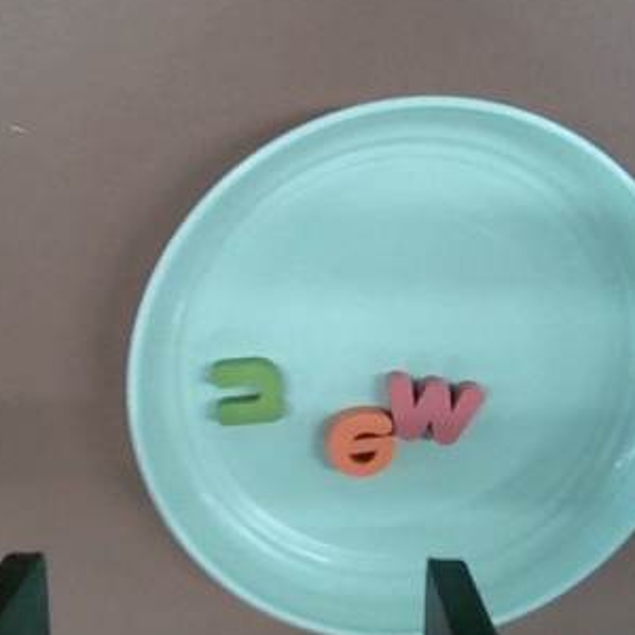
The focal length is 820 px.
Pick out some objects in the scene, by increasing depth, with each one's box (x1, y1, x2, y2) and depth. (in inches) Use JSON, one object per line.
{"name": "green letter n", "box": [212, 358, 284, 425], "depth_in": 11.7}
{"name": "pink letter w", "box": [387, 370, 485, 444], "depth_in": 11.8}
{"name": "orange letter e", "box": [326, 406, 398, 476], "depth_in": 11.9}

